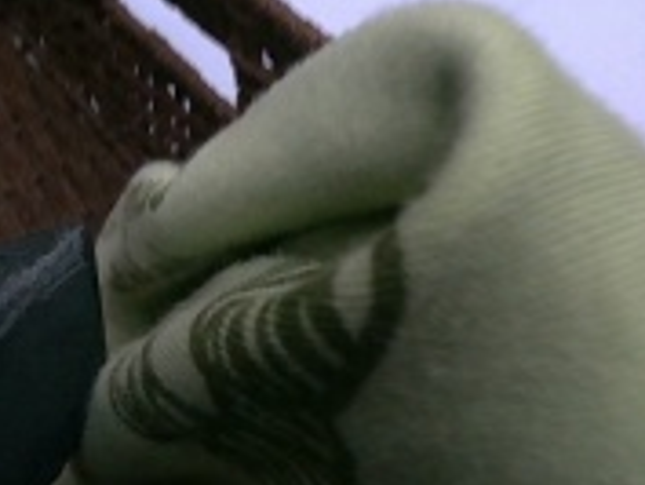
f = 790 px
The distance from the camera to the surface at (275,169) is 7.7 cm.
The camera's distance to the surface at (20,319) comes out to 7.3 cm.
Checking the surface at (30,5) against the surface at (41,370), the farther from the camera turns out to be the surface at (30,5).
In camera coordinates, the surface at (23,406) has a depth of 7.4 cm.
